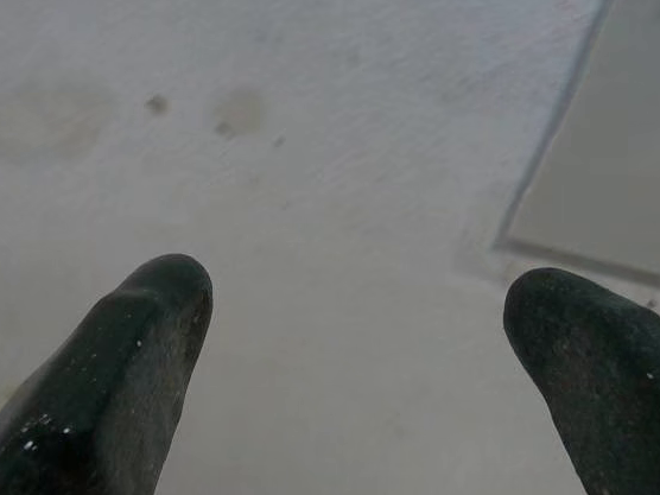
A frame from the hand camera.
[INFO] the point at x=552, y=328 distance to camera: 3 inches
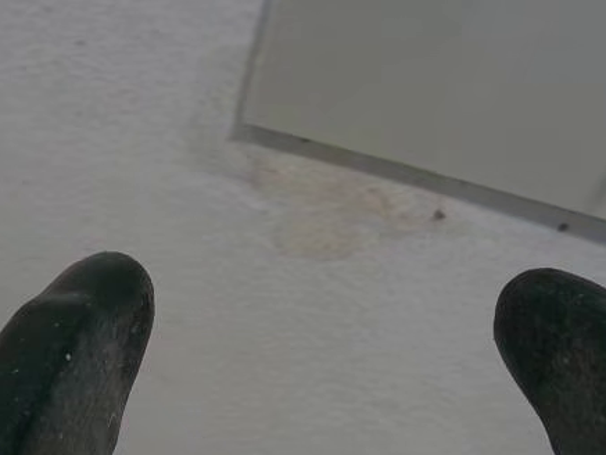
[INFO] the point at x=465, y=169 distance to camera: 9 inches
